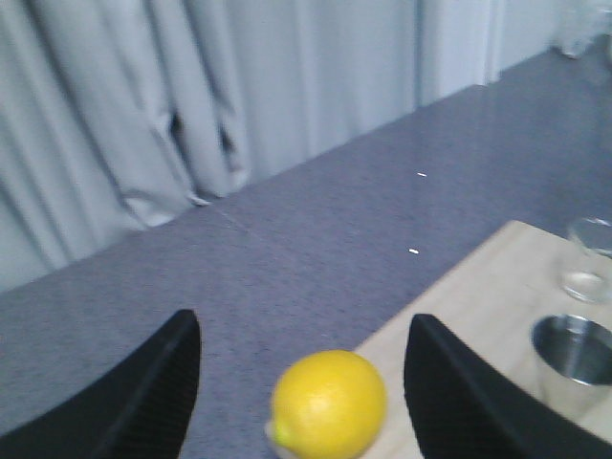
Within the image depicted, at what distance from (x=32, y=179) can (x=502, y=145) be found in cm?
65.5

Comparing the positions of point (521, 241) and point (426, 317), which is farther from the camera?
point (521, 241)

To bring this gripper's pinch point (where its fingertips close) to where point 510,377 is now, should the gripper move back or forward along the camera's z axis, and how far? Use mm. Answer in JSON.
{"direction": "forward", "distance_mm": 252}

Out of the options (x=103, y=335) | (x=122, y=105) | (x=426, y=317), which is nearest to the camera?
(x=426, y=317)

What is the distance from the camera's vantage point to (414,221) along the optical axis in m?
0.588

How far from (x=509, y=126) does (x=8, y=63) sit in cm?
72.4

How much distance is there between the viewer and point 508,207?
604mm

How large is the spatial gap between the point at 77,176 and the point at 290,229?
24.6 centimetres

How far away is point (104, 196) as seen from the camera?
0.544 m

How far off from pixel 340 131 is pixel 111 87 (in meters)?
0.392

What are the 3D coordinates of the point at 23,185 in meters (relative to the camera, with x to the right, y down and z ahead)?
(-0.297, -0.025, 0.499)

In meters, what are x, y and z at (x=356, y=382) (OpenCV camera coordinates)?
(0.032, 0.110, 0.304)

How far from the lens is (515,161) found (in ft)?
2.326

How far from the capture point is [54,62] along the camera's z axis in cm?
46.5

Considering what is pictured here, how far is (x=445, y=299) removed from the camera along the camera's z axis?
0.440 m

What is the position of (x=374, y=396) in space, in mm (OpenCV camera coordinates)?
(44, 120, 306)

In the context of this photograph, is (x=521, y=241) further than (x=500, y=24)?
No

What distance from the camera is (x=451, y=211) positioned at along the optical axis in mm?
602

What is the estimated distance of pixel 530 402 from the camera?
78mm

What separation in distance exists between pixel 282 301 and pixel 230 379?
0.329 ft

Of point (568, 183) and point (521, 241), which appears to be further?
point (568, 183)

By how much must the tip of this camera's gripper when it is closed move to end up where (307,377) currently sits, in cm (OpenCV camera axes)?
(0.1, 7.3, 18.5)

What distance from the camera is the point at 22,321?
47.5 centimetres

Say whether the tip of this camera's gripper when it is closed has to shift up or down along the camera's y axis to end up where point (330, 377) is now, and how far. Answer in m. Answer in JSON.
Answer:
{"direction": "down", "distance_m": 0.073}

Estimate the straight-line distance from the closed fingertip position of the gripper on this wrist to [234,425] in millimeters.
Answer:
285

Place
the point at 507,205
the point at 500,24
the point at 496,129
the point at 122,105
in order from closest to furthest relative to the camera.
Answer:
the point at 122,105
the point at 507,205
the point at 496,129
the point at 500,24

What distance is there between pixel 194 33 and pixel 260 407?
41.4cm
